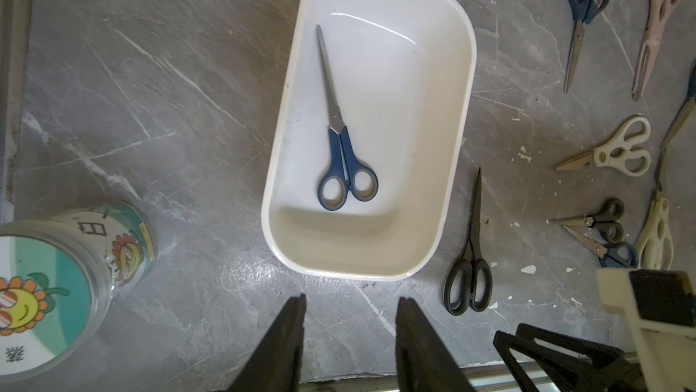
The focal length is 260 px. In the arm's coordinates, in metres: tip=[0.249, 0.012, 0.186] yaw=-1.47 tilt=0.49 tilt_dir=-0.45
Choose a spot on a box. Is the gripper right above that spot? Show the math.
Box: at (391, 127)
Where the gripper would land: (301, 207)
Gap right in the image ≈ 0.102 m
Gap up in the image ≈ 0.079 m
Image right, in the arm's axes = (cos(yaw), sin(yaw)) = (cos(-1.47), sin(-1.47)) = (0.101, -0.995)
Image up, in the arm's axes = (-sin(yaw), cos(yaw)) = (0.995, 0.101)
Move = gap right × image right + gap up × image up = 0.102 × (0.101, -0.995) + 0.079 × (0.995, 0.101) = (0.089, -0.094) m
Target = tip + move = (0.249, 0.012) + (0.089, -0.094) = (0.338, -0.082) m
Distance to move = √(0.089² + (-0.094)²) = 0.129 m
Lined up (within 0.02 m)? 0.129 ≥ 0.02, so no
